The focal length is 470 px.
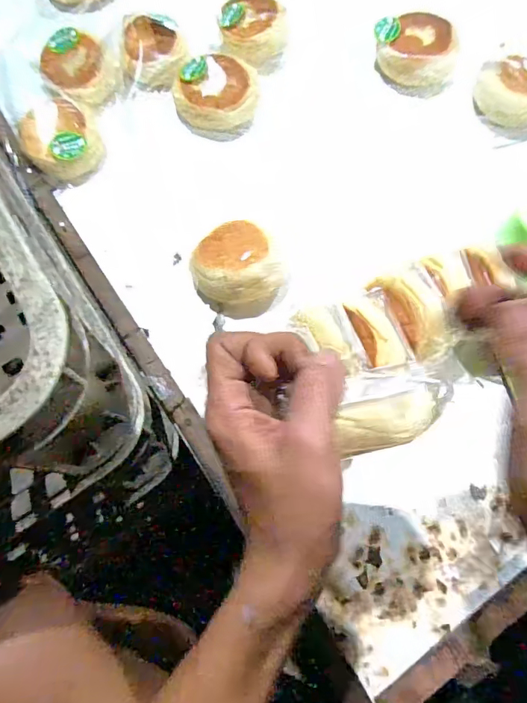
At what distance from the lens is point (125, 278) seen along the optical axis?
49.4 cm

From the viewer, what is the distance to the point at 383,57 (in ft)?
1.856

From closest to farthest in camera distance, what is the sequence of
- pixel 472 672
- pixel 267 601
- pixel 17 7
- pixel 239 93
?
pixel 267 601, pixel 472 672, pixel 239 93, pixel 17 7

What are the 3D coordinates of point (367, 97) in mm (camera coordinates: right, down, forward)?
(129, -315, 581)

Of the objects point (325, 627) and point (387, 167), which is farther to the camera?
point (387, 167)

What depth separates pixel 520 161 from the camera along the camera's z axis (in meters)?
0.552

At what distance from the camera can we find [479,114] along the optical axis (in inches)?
22.16

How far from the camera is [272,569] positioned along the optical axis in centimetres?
21.0

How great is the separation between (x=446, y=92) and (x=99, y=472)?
571 mm

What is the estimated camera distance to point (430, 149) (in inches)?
22.69

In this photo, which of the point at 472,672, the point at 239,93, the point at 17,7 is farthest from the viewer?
the point at 17,7

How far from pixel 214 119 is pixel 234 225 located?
0.145 meters

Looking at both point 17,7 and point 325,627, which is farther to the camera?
point 17,7

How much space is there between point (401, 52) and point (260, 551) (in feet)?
1.912

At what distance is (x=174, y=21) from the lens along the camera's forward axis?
1.868ft

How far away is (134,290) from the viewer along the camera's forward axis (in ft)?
1.612

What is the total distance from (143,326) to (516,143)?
1.579 feet

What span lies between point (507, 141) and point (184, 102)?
38.4 cm

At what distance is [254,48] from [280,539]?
575 millimetres

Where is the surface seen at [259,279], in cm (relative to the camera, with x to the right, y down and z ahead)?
(-0.4, -6.8, 44.4)

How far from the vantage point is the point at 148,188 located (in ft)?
1.816

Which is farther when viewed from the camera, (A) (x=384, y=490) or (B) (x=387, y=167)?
(B) (x=387, y=167)

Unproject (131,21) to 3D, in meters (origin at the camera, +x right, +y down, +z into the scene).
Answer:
(-0.157, -0.391, 0.556)
